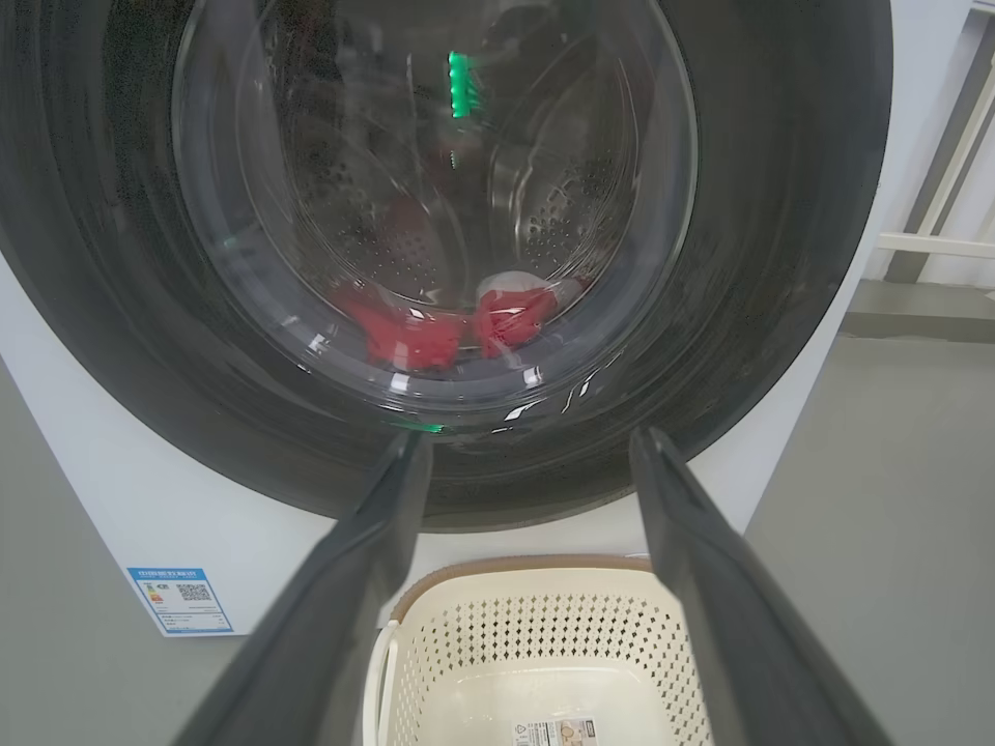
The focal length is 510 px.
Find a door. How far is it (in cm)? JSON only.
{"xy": [758, 260], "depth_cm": 31.5}
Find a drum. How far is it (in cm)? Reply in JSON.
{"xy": [420, 235], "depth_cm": 39.6}
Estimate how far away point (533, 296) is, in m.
0.437
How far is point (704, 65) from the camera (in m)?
0.264
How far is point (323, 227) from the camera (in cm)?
37.3
